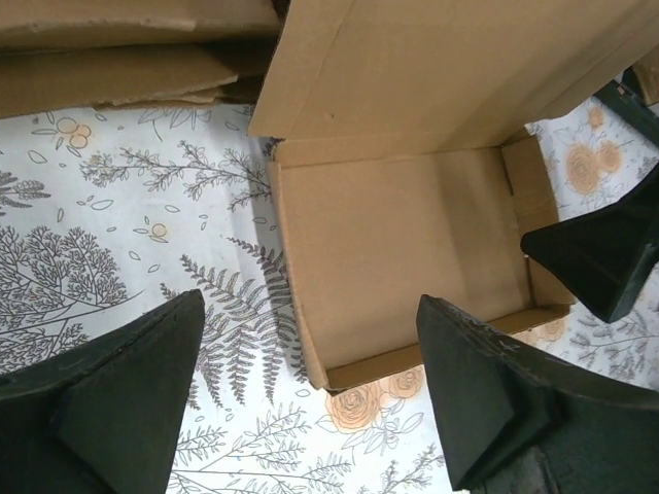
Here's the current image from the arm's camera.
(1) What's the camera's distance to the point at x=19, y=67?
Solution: ~19.6 centimetres.
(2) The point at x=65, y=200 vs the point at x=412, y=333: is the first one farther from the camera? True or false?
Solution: False.
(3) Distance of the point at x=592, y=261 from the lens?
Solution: ~25.6 centimetres.
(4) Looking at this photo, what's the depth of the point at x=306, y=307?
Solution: ~27.7 centimetres.
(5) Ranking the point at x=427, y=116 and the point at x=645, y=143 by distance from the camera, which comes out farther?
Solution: The point at x=645, y=143.
